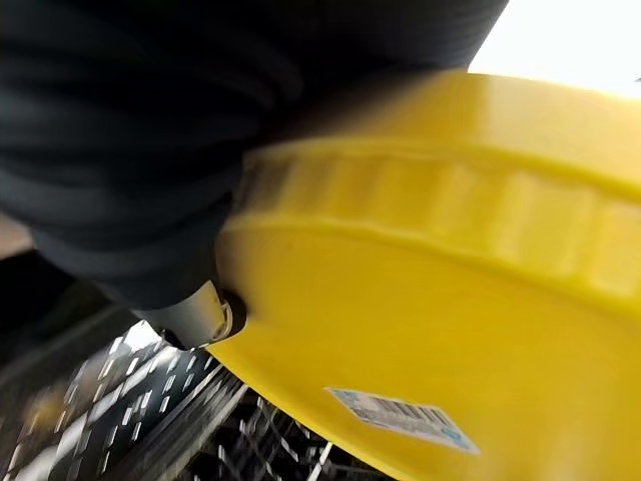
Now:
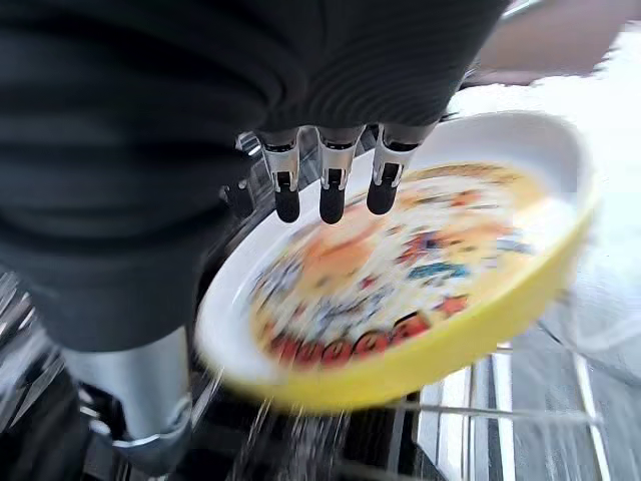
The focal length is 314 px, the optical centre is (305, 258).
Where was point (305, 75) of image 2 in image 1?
on the gripper
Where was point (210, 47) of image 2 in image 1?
on the gripper
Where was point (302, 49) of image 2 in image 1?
on the gripper
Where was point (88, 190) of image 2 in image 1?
on the gripper
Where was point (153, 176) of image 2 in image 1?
on the gripper
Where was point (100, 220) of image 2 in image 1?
on the gripper
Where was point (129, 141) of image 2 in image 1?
on the gripper
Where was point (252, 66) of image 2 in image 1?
on the gripper
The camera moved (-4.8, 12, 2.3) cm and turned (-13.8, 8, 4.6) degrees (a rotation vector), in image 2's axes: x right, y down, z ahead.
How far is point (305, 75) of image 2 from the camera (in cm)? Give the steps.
Match in image 1: it moves with the camera, so can't triangulate
Depth ≈ 6.2 cm
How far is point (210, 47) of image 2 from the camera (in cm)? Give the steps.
Match in image 1: it moves with the camera, so can't triangulate
Depth ≈ 4.3 cm
